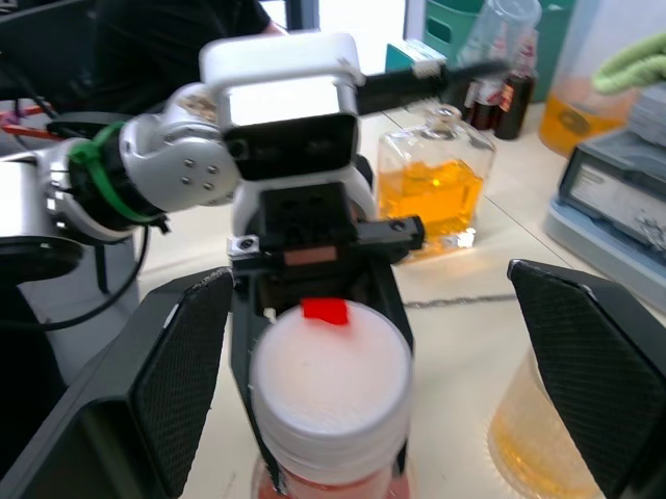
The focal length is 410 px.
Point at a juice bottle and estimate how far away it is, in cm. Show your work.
Pixel: (435, 163)
Endpoints: (436, 109), (436, 255)
Span in the image = 255 - 109 = 146 px
Real span ~ 13.7 cm
Depth = focal length * real span / span in the image = 410 * 13.7 / 146 = 38.5 cm
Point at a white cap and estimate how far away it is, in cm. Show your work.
Pixel: (331, 385)
Endpoints: (252, 398), (412, 389)
Span in the image = sqrt((412 - 252)**2 + (398 - 389)**2) = 160 px
Real span ~ 3.8 cm
Depth = focal length * real span / span in the image = 410 * 3.8 / 160 = 9.7 cm
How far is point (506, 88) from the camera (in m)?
0.560
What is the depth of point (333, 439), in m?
0.088
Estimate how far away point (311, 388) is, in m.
0.094
